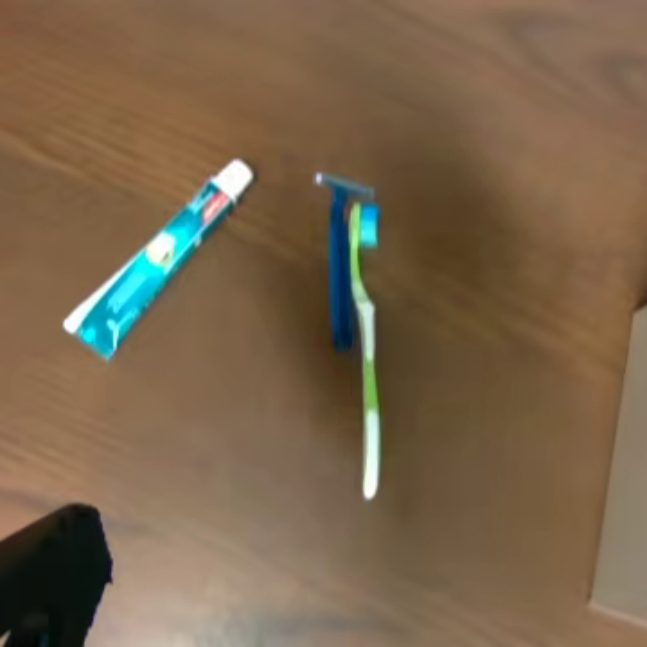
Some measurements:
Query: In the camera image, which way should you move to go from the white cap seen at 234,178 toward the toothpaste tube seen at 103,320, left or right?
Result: Left
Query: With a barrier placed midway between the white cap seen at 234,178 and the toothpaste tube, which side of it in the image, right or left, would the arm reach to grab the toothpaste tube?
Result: Left
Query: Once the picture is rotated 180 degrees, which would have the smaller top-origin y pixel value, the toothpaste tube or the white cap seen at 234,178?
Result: The toothpaste tube
